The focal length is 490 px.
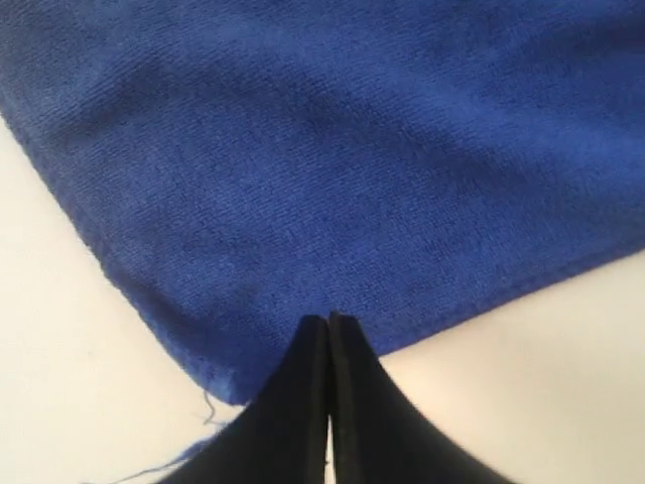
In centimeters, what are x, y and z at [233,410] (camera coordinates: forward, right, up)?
(17.6, -3.1, -6.8)

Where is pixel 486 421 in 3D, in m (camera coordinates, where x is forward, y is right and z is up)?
(0.166, 0.055, -0.067)

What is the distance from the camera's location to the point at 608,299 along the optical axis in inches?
6.02

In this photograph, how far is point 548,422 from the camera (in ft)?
0.534

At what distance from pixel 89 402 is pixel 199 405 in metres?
0.042

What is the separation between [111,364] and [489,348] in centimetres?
13.1

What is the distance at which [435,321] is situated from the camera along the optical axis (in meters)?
0.158

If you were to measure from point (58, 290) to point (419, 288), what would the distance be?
124 mm

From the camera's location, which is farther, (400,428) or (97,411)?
(97,411)

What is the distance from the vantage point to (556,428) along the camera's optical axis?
163 mm

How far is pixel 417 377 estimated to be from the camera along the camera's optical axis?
0.551 ft

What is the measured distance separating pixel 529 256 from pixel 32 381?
17.9cm

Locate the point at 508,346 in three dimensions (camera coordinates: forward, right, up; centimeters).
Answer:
(16.1, 6.0, -4.1)

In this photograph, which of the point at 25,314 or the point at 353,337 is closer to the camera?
the point at 353,337

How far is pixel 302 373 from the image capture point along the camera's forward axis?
8.8 cm

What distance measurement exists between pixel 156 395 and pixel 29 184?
0.085m

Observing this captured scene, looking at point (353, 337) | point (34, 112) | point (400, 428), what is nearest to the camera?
point (400, 428)

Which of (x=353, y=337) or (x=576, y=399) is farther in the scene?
(x=576, y=399)

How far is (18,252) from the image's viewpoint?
0.571 ft

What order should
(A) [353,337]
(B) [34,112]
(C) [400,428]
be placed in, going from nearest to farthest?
(C) [400,428], (A) [353,337], (B) [34,112]

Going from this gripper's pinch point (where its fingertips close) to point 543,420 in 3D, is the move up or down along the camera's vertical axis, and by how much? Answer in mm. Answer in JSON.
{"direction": "down", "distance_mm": 34}

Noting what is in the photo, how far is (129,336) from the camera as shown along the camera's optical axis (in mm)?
175

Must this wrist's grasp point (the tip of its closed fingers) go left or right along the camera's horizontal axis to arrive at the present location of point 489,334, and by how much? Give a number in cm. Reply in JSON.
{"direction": "right", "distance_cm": 5.3}

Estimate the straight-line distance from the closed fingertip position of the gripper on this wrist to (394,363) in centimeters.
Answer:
5.7

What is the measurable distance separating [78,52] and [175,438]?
0.440ft

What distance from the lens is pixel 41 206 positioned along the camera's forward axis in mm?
169

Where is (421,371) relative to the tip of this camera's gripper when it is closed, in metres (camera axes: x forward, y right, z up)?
(0.048, 0.032, -0.019)
